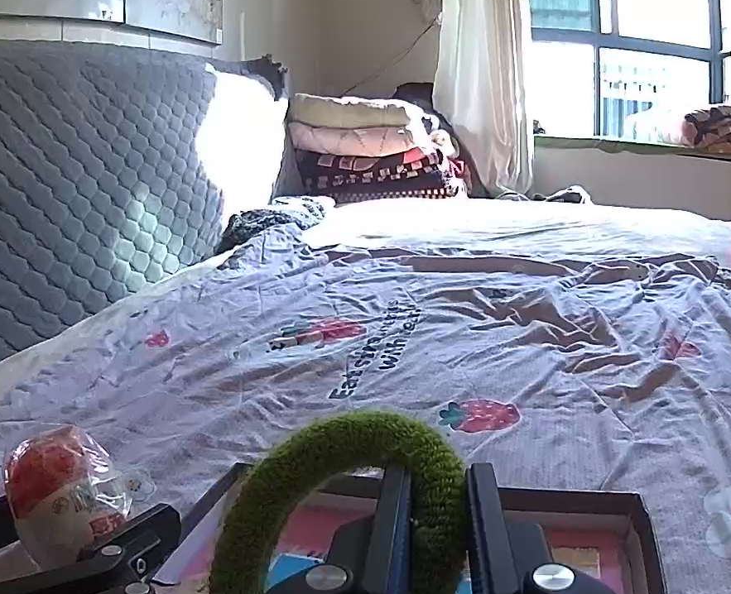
Am I right that the spot at pixel (x=251, y=199) is closer to the camera than the spot at pixel (x=503, y=184), or not?
[a] No
[b] Yes
Answer: b
Please tell me the depth of the spot at pixel (x=396, y=241) as seen from the camera.
[a] 1.10 m
[b] 1.72 m
Answer: a
checking depth order, the spot at pixel (x=566, y=70) or the spot at pixel (x=509, y=149) nearer the camera?
[a] the spot at pixel (x=509, y=149)
[b] the spot at pixel (x=566, y=70)
Answer: a
Please determine how far apart the spot at pixel (x=397, y=130) and the spot at pixel (x=251, y=199) are.
[a] 0.12 m
[b] 0.21 m
[c] 0.37 m
[d] 0.65 m
Answer: d
Checking: how far is the spot at pixel (x=397, y=130) from my camera right now?
[a] 0.95 m
[b] 1.85 m
Answer: b
For this image, determine the depth of the spot at pixel (x=79, y=251).
[a] 1.86 m
[b] 0.88 m
Answer: b
how far away is the spot at pixel (x=566, y=70) from the spot at pixel (x=503, y=184)
[a] 1.95 m
[b] 4.59 m
[c] 2.99 m
[d] 1.27 m
Answer: d
